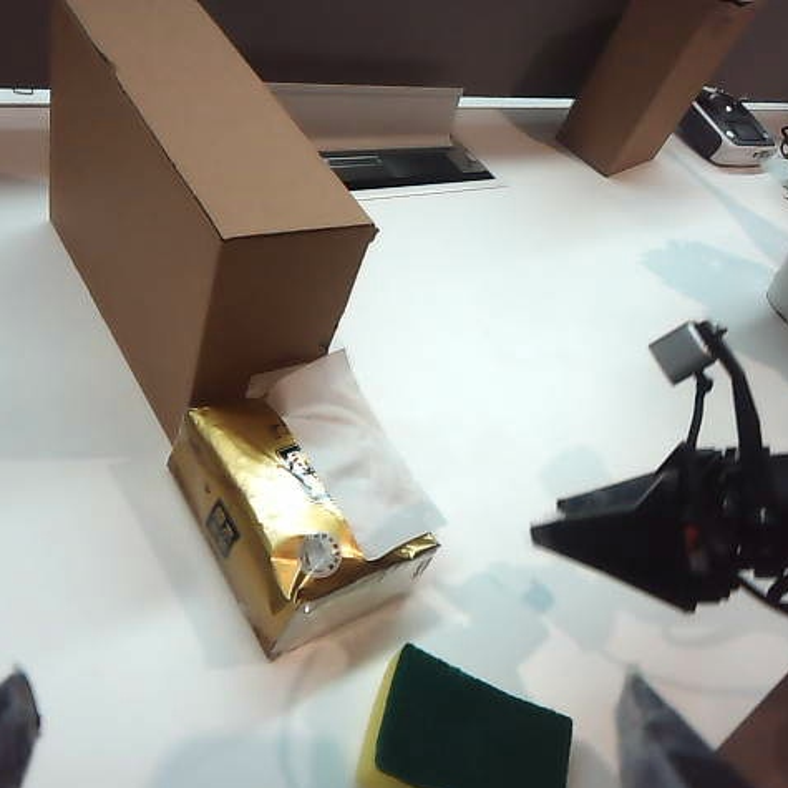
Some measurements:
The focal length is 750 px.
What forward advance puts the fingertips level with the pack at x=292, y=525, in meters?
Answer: The pack at x=292, y=525 is 0.247 meters ahead.
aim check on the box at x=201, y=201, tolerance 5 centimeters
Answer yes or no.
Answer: no
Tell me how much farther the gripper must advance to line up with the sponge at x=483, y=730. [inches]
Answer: That'd be 7.7 inches.
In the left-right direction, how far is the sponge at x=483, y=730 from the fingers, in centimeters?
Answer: It's 5.2 centimeters to the right.
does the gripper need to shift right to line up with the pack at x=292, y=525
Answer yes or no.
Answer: no
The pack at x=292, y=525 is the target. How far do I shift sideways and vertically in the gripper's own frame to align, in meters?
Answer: Go 0.048 meters to the left and 0.168 meters down.
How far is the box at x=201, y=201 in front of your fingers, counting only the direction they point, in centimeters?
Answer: 29.6 centimeters from the fingertips.
